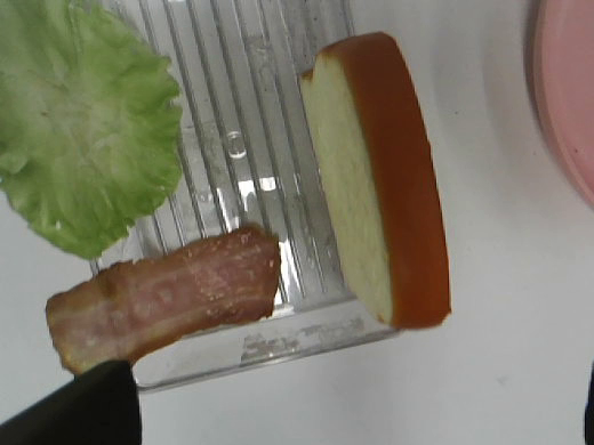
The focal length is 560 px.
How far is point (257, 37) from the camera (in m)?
0.288
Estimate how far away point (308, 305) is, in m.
0.306
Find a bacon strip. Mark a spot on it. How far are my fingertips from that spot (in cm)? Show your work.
Where the fingertips would meet: at (362, 397), depth ~ 12.1 cm
Bacon strip: at (138, 307), depth ~ 26.9 cm
Ahead = object depth - fingertip depth = 26.9 - 12.1 = 14.8 cm
Right of the fingertips ~ -10.6 cm
Down from the fingertips ~ -0.4 cm
Total distance = sqrt(ahead**2 + right**2 + down**2) = sqrt(14.8**2 + (-10.6)**2 + (-0.4)**2) = 18.2 cm
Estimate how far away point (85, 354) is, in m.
0.224
